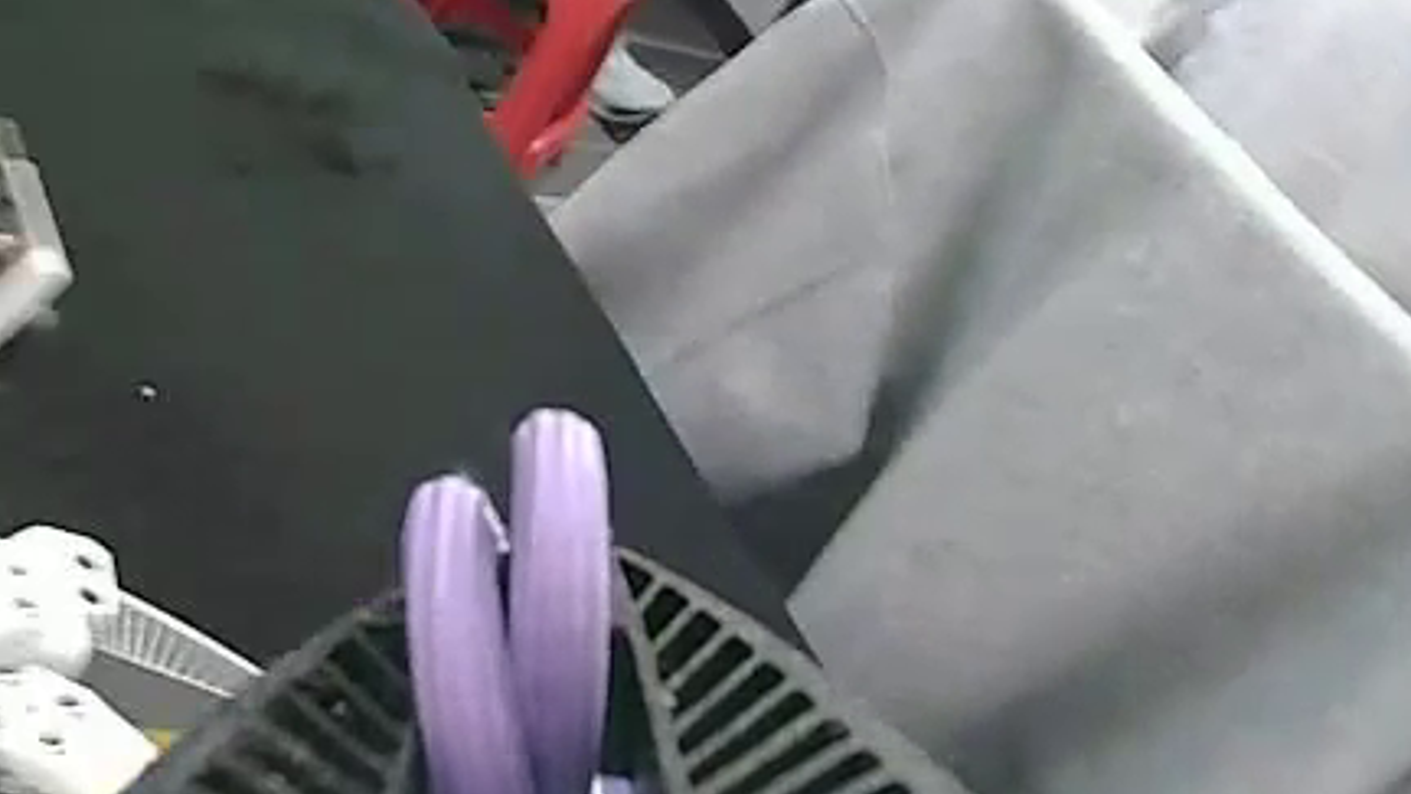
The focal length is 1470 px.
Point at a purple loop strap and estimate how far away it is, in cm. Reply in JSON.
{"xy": [511, 687], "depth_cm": 11.2}
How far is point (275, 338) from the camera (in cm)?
59.6
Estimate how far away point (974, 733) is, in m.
0.766
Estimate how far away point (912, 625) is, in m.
0.766
